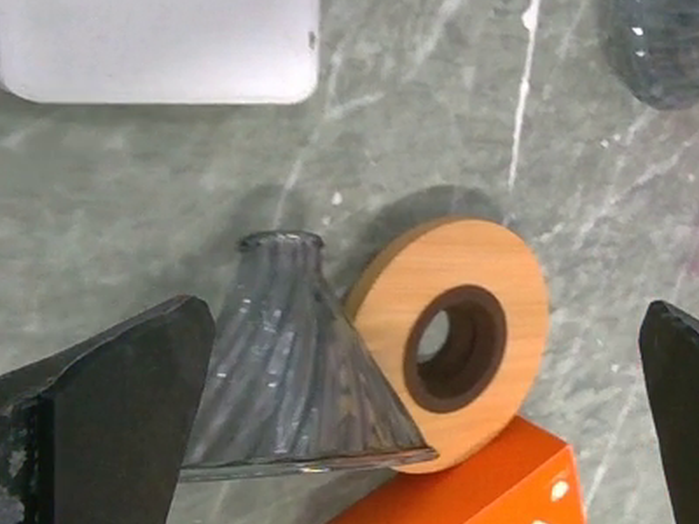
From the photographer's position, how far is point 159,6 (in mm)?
244

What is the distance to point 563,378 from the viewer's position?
1.422 ft

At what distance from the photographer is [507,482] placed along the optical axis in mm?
349

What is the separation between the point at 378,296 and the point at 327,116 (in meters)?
0.08

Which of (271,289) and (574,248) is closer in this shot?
(271,289)

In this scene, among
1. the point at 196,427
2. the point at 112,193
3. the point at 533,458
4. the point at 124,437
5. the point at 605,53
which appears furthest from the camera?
the point at 605,53

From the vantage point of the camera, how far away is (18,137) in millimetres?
254

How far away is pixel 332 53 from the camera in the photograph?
30.5cm

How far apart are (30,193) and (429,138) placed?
0.540ft

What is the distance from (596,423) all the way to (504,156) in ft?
0.64

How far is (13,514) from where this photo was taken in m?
0.09

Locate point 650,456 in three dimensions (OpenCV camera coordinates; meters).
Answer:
(0.210, 0.136, 0.506)

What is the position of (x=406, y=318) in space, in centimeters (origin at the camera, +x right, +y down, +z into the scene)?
(2.5, 2.4, 32.4)

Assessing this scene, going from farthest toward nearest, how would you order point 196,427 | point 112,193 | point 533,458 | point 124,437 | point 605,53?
1. point 605,53
2. point 533,458
3. point 112,193
4. point 196,427
5. point 124,437

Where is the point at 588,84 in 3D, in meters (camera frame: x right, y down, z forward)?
(0.128, -0.095, 0.388)

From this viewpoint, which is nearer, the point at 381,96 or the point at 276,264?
the point at 276,264

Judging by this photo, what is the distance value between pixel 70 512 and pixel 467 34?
286 millimetres

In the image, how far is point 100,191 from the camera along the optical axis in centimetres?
27.2

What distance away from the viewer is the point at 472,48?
0.34 metres

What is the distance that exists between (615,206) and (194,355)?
0.34 metres

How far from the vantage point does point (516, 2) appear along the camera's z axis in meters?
0.35

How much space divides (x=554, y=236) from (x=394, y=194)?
0.371 ft
